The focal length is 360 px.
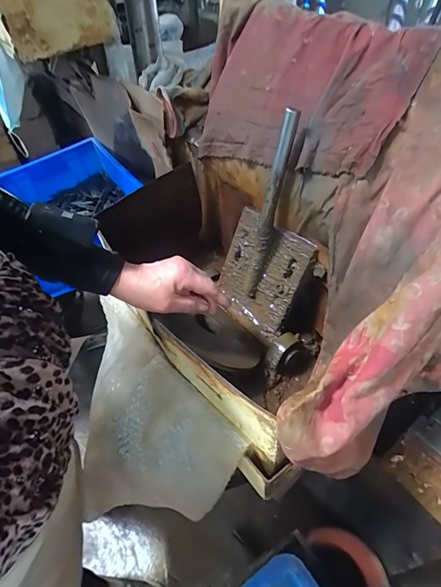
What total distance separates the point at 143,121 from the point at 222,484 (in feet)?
2.094

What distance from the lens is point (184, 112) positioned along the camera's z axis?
2.312 feet

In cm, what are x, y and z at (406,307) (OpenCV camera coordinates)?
(18.1, 1.4, 35.4)

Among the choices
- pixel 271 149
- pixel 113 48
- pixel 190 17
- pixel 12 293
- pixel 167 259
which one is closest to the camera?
pixel 12 293

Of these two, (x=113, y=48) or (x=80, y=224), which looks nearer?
(x=80, y=224)

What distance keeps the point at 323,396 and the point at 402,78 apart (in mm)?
357

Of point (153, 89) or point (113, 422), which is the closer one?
point (113, 422)

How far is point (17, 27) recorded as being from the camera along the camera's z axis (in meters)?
0.592

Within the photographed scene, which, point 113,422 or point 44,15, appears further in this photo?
point 44,15

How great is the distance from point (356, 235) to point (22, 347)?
0.387 metres

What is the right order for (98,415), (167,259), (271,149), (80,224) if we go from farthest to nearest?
1. (98,415)
2. (271,149)
3. (167,259)
4. (80,224)

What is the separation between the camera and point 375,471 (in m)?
0.674

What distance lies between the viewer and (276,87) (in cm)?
51.3

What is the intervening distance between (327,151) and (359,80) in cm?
8.9

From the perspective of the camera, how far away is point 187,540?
3.326ft

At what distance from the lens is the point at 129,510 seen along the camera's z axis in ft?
3.528

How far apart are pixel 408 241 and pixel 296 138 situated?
0.206m

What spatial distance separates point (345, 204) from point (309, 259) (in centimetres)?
10.4

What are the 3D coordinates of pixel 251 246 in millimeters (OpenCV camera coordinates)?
(51, -79, 603)

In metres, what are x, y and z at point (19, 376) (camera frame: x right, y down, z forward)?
(-0.132, 0.054, 0.238)

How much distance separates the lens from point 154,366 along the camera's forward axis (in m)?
0.553

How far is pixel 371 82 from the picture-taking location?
435 millimetres

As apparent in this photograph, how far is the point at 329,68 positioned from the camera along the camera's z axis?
0.473 meters
